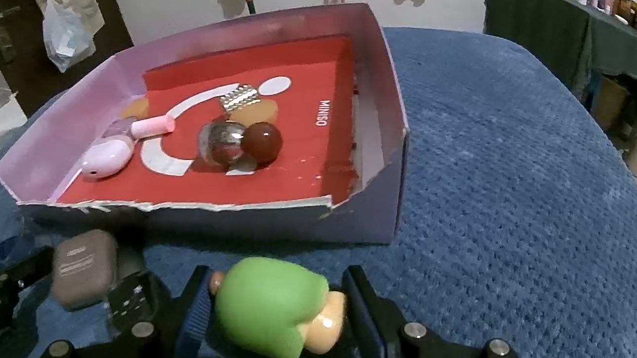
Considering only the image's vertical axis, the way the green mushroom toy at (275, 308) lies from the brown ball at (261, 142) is down.
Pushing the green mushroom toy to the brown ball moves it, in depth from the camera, farther
